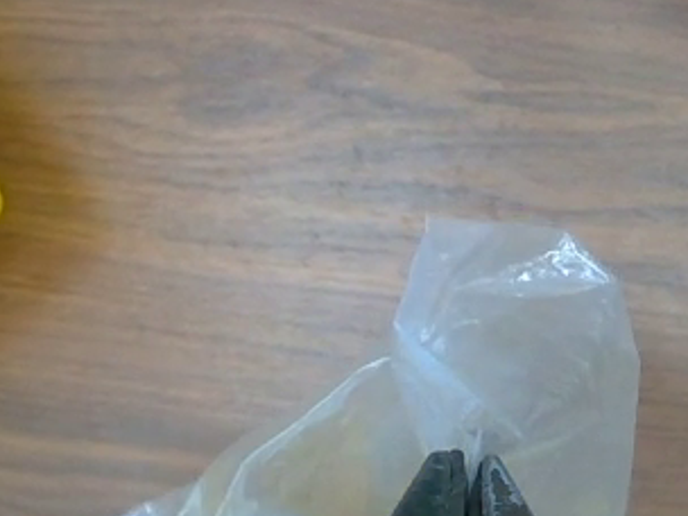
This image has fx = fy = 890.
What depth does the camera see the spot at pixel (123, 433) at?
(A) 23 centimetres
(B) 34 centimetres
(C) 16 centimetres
(B) 34 centimetres

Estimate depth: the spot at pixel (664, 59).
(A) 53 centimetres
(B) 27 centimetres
(B) 27 centimetres

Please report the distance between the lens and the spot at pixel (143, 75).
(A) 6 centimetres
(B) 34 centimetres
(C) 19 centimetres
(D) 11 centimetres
(B) 34 centimetres

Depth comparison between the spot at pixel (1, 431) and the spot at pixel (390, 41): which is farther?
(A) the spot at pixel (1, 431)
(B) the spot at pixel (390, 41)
(A) the spot at pixel (1, 431)

